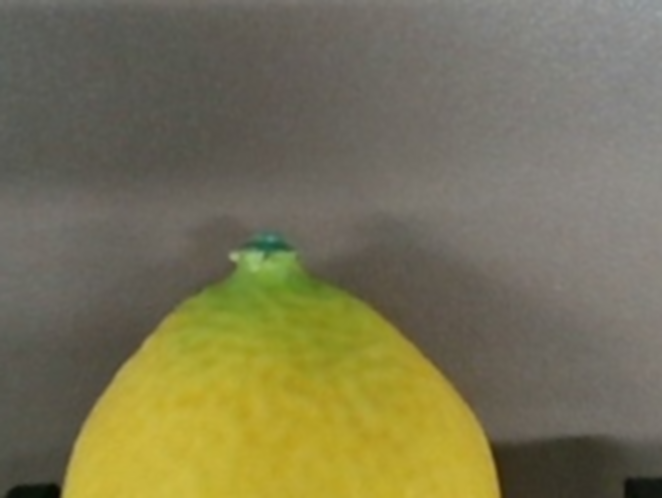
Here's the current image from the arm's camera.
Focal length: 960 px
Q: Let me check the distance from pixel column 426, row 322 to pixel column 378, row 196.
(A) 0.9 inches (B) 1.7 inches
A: A
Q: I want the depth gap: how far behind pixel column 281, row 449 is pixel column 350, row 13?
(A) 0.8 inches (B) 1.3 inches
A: B
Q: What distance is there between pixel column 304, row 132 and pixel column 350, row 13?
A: 0.8 inches.
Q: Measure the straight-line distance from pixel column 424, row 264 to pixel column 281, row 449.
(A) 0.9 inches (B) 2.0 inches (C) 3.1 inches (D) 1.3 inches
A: B
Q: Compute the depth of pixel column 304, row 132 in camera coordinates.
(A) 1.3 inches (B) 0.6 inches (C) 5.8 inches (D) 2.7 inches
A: C
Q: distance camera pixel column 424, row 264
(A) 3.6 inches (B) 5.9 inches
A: B
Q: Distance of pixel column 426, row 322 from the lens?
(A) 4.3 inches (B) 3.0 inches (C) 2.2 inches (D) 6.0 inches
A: D
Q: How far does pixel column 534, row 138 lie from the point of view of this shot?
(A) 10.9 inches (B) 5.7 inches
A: B
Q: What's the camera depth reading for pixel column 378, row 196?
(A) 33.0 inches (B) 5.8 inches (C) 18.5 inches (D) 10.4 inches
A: B
